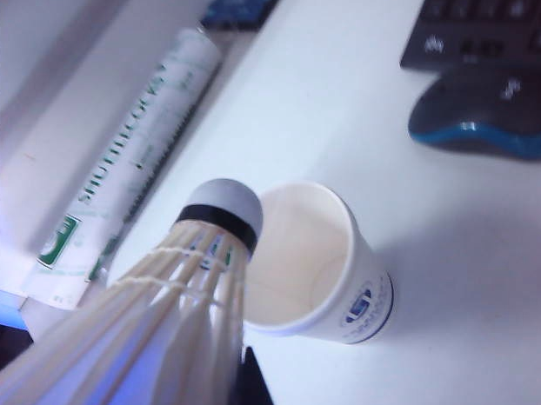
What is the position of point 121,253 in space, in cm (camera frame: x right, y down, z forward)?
(-15.4, 5.3, 41.3)

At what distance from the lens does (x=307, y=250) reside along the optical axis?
0.759 ft

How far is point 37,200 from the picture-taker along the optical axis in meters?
0.564

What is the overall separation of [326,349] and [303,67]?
0.272 m

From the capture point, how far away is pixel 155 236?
0.395 metres

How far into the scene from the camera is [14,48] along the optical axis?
0.502 m

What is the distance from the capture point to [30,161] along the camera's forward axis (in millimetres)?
543

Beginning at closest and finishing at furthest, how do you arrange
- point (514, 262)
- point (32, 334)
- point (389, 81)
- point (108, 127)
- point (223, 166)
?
point (514, 262)
point (389, 81)
point (223, 166)
point (32, 334)
point (108, 127)

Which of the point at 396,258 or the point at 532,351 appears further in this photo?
the point at 396,258

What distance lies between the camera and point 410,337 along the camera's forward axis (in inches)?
8.88

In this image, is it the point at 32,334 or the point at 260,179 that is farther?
the point at 32,334

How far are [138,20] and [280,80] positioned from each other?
0.313 meters

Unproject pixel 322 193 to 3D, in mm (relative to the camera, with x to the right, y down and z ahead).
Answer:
(24, -4, 185)

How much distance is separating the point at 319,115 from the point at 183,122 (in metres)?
0.266

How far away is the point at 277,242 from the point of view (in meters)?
0.215

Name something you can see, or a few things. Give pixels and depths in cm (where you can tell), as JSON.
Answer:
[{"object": "dark mouse", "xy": [481, 115], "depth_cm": 22.2}, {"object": "shuttlecock tube", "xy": [133, 157], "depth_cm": 51.1}, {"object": "white paper cup", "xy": [320, 264], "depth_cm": 24.7}, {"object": "badminton", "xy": [163, 314]}]

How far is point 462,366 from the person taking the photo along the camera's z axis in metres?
0.206

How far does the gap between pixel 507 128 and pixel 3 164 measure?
22.38 inches
